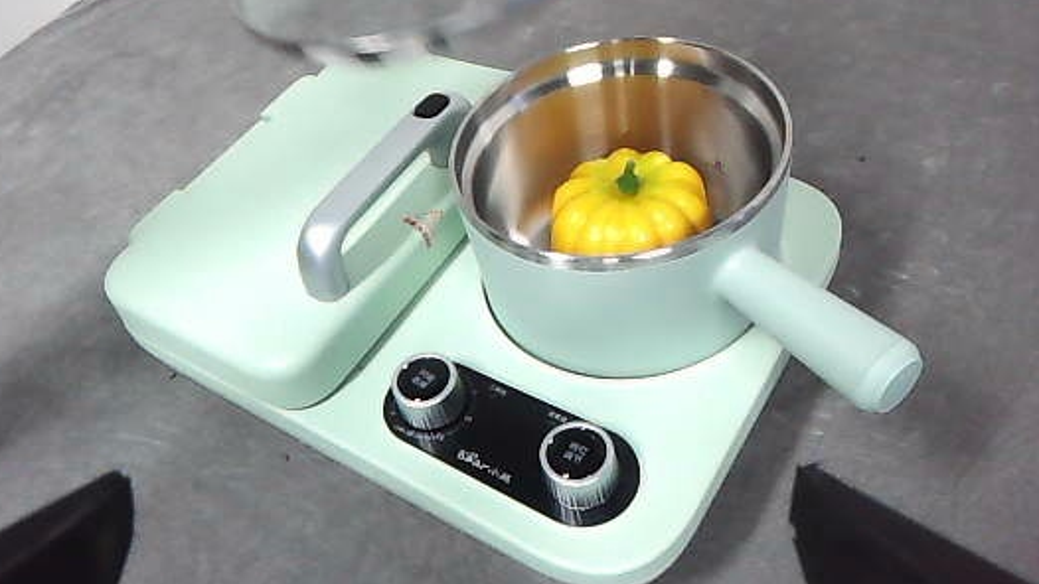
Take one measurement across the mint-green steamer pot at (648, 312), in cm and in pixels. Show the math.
True size ~ 14.1 cm
Edges: (516, 340), (784, 197)
Size in the image = sqrt((784 - 516)**2 + (340 - 197)**2) = 304 px
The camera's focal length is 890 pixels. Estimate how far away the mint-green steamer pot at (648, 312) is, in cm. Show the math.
Distance = focal length * true size / size in the image = 890 * 14.1 / 304 = 41.3 cm
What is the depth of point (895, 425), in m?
0.44
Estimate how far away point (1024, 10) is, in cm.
62.0
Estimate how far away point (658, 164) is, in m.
0.44
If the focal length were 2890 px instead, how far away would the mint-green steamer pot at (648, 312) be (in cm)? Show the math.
Distance = focal length * true size / size in the image = 2890 * 14.1 / 304 = 134.0 cm
